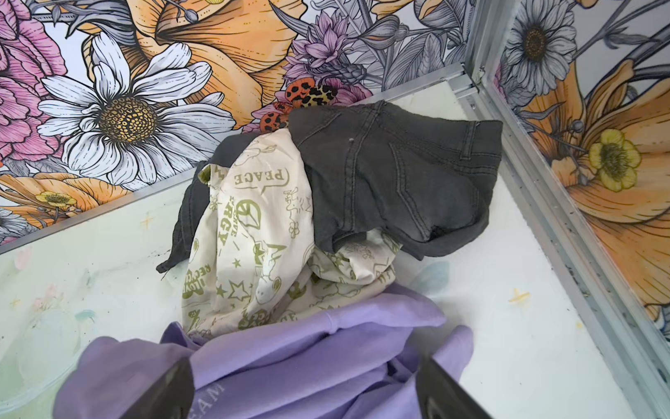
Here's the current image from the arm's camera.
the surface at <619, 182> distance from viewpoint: 34 centimeters
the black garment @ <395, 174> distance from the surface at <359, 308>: 13 centimeters
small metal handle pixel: not found
